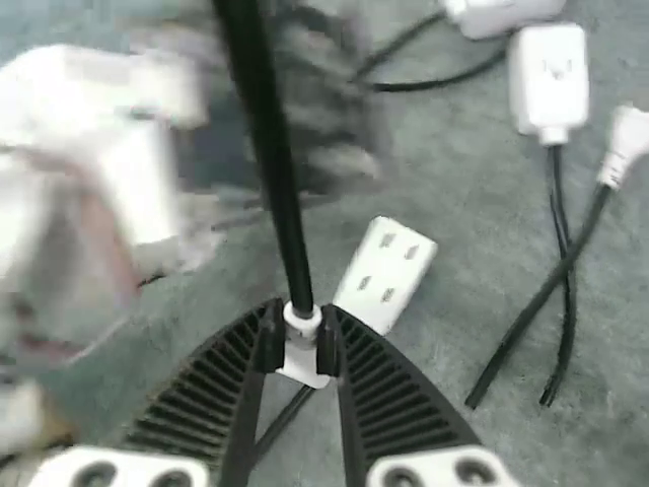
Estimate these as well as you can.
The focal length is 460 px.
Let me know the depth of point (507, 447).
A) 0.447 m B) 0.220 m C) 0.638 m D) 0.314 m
B) 0.220 m
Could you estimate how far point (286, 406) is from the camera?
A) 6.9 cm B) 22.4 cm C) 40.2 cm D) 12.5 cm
B) 22.4 cm
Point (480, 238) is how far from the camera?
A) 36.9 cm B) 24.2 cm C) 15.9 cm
B) 24.2 cm
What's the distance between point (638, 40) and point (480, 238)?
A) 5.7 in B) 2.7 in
A) 5.7 in
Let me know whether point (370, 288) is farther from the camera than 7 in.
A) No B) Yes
B) Yes
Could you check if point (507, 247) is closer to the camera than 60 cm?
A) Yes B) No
A) Yes
